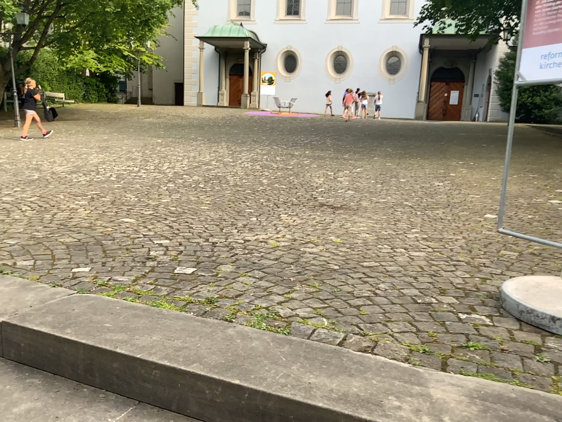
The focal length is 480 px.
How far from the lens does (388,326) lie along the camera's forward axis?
1.78 metres

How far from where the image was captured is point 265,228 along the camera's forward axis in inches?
139

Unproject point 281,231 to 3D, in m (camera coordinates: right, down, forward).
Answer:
(0.00, 0.14, 3.46)

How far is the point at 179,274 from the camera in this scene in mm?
2320

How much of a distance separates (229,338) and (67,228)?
6.72 ft

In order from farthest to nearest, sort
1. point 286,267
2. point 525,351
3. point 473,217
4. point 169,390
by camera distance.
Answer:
1. point 473,217
2. point 286,267
3. point 525,351
4. point 169,390

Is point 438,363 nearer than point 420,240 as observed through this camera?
Yes

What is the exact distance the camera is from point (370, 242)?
3199 millimetres

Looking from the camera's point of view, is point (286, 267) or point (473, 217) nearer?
point (286, 267)

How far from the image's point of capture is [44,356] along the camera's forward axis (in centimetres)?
165

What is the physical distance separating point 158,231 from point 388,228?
5.54 feet

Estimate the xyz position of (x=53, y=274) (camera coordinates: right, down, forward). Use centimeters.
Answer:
(-107, 30, 227)

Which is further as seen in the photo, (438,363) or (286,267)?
(286,267)

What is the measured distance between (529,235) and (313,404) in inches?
118

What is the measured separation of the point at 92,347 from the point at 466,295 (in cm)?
156

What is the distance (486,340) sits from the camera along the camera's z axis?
169 cm

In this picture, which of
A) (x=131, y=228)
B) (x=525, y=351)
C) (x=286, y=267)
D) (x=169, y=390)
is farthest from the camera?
(x=131, y=228)

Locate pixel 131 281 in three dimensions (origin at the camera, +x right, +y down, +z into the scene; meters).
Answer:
(-0.68, 0.32, 2.20)

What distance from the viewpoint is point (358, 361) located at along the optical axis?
4.82 ft

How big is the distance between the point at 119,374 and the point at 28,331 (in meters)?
0.42

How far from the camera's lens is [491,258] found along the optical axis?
2900 millimetres

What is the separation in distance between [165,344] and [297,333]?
1.49ft

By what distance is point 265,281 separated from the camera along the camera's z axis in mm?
2259
